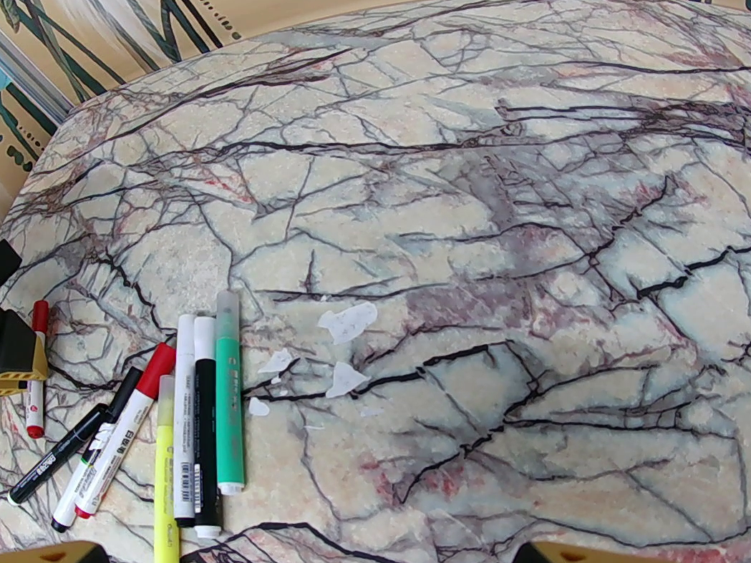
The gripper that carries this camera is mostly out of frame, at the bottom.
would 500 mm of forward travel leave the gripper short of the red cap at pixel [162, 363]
no

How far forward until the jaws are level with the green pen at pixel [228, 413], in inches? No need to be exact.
about 6 in

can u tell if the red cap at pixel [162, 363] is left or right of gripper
left

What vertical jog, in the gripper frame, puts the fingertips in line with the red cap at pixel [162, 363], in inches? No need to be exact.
down by 4 in

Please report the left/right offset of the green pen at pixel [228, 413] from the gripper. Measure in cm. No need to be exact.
left by 5 cm

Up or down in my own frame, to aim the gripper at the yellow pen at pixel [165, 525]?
down

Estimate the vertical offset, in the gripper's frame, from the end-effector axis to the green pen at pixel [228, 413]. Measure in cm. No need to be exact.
down by 10 cm

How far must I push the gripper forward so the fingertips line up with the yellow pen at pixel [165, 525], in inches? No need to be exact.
about 4 in

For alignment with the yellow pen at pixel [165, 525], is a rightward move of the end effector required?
no

